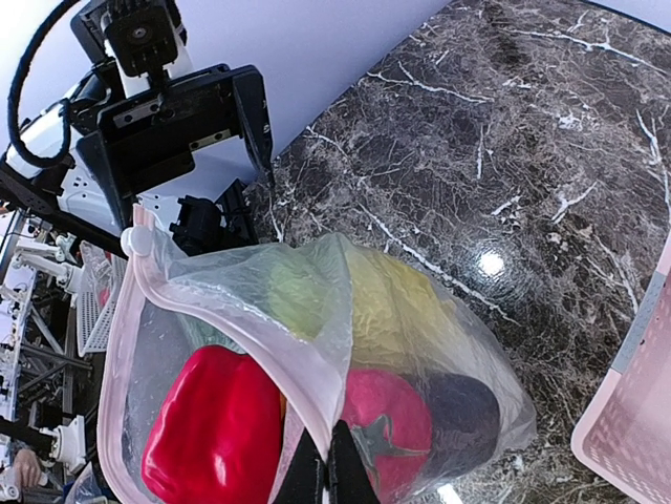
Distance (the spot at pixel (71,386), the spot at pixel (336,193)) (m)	3.600
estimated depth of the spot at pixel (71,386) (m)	2.734
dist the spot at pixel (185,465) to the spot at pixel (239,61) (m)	0.639
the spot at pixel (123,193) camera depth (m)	0.200
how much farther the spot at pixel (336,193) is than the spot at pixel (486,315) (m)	0.210
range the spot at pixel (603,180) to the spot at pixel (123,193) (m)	0.441
